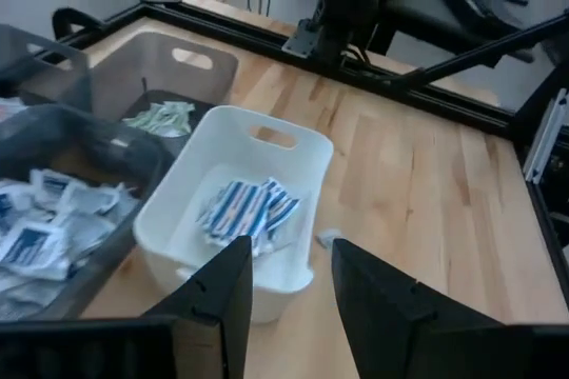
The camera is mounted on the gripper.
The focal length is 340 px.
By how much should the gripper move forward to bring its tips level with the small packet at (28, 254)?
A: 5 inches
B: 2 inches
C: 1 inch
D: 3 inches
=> A
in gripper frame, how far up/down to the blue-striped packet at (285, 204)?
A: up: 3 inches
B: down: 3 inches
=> B
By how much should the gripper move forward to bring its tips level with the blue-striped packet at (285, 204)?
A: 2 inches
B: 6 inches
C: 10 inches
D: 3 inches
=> C
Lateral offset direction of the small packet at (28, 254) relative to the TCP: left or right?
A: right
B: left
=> B
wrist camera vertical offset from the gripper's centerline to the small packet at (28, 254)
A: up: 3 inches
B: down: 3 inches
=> B
